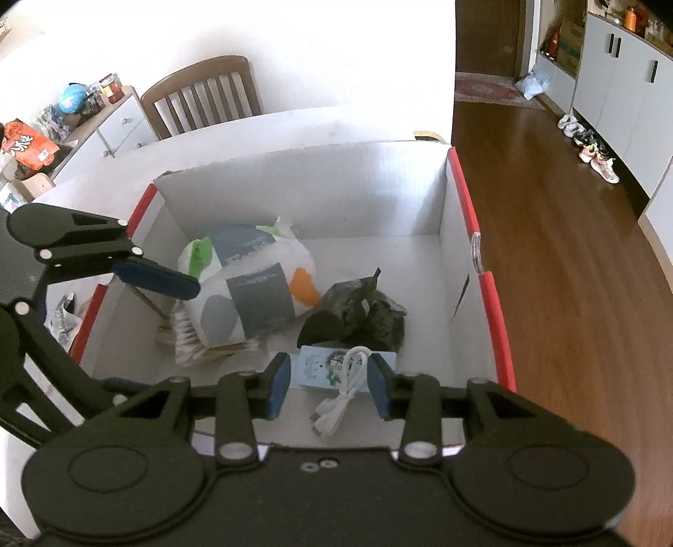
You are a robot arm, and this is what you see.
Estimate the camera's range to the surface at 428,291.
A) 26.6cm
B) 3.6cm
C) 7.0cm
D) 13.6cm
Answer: A
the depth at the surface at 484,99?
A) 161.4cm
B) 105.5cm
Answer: A
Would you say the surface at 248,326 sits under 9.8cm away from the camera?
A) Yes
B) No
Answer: B
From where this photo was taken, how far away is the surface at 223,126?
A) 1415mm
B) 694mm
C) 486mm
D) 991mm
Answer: C
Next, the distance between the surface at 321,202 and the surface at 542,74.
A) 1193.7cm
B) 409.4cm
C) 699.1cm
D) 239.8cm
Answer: D
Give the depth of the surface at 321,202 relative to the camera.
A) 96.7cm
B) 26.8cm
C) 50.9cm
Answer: B
